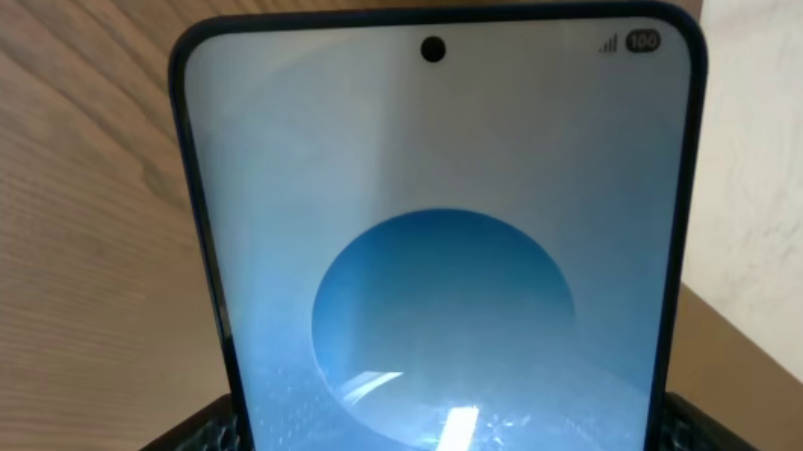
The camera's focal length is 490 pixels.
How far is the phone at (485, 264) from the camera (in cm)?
7.8
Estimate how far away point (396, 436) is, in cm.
8.9
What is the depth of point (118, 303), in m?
0.25
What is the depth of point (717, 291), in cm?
81.4
